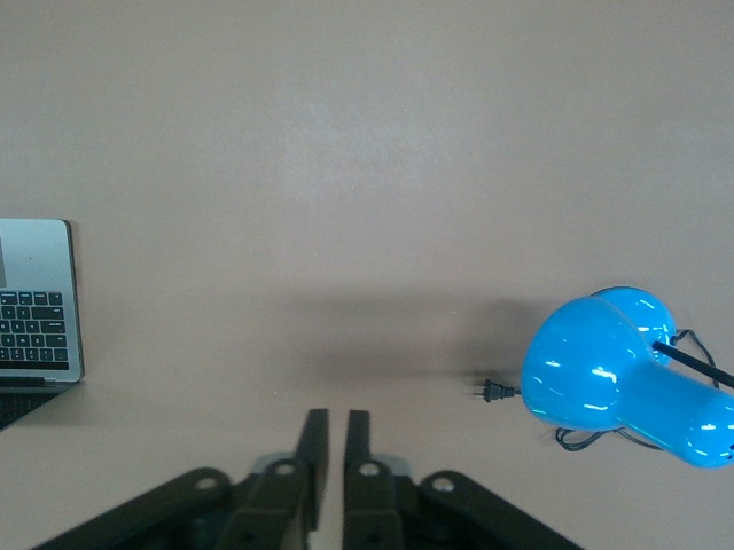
Comparing how far the surface at (450,340) and the glossy blue desk lamp located at (624,374) are from the camera, the farther is the surface at (450,340).
The camera is separated from the surface at (606,144) by 536 millimetres.
Measured from the camera, the surface at (56,126) is 533 millimetres away.
